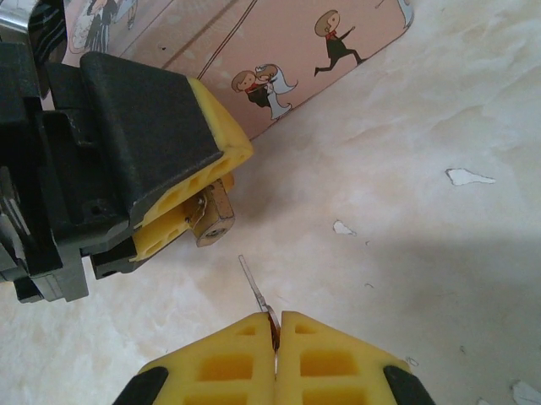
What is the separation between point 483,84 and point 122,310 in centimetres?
24.6

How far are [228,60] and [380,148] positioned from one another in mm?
78

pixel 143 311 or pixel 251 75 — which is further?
pixel 143 311

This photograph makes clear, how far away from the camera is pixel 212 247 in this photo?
19.6cm

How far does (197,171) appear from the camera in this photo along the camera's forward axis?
0.373 ft

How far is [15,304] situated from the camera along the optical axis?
353 millimetres

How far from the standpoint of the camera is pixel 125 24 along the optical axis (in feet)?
0.51

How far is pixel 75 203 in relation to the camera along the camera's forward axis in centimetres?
9.4

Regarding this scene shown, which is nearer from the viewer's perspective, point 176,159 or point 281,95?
point 176,159

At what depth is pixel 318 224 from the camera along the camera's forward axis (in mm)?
157

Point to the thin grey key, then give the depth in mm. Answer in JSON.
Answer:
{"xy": [254, 288], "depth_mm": 162}

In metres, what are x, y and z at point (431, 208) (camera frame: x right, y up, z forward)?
(0.062, -0.001, 0.129)

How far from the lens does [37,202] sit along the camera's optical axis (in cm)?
9.4

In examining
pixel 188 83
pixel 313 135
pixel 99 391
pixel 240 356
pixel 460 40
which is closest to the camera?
pixel 240 356

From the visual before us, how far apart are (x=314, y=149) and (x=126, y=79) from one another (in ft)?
0.32

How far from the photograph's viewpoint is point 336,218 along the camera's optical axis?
0.501 feet

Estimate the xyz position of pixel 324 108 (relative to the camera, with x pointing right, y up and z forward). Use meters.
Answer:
(0.029, 0.053, 0.180)

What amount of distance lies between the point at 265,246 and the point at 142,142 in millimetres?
88

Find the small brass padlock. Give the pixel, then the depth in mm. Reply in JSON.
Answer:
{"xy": [213, 221], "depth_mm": 132}
